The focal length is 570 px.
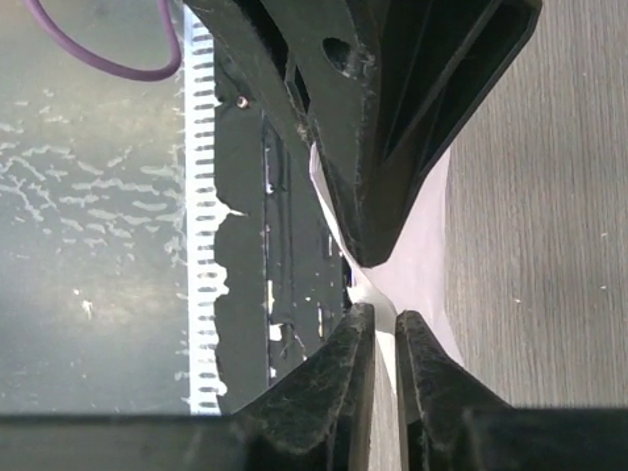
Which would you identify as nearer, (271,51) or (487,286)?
(271,51)

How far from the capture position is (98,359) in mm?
486

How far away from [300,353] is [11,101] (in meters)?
0.341

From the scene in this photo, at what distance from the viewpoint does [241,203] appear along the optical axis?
446 mm

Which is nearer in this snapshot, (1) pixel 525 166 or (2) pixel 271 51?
(2) pixel 271 51

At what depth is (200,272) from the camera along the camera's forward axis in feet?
1.496

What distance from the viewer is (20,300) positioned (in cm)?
51.8

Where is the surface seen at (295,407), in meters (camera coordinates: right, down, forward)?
(-0.002, 0.025, 0.083)

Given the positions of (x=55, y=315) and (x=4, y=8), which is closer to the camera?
(x=55, y=315)

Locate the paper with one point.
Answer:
(423, 257)

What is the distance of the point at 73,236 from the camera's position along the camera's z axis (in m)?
0.502

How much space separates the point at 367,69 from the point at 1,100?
0.531 metres

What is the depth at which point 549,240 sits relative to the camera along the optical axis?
14.28 inches

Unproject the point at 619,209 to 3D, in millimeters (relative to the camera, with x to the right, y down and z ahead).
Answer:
(199, -17, 347)

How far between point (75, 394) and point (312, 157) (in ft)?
1.429

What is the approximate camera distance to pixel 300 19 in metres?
0.092

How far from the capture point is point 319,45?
0.318ft
